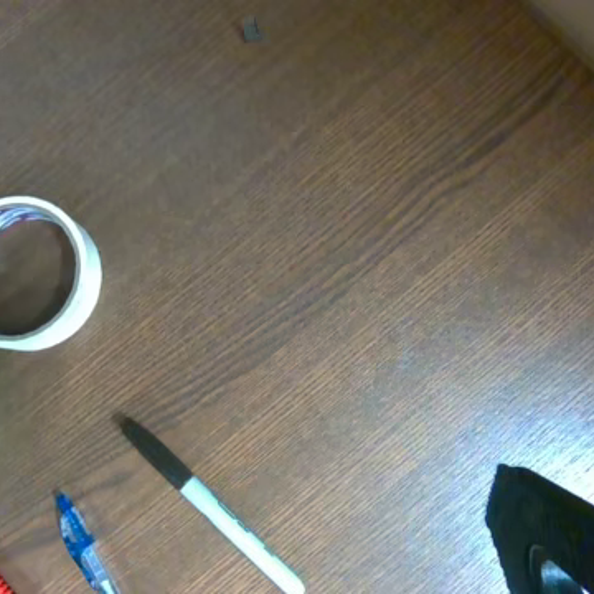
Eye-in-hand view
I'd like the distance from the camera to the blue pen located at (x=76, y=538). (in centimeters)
approx. 30.0 cm
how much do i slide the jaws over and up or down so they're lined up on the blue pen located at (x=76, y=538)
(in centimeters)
left: 9.3 cm, then down: 17.9 cm
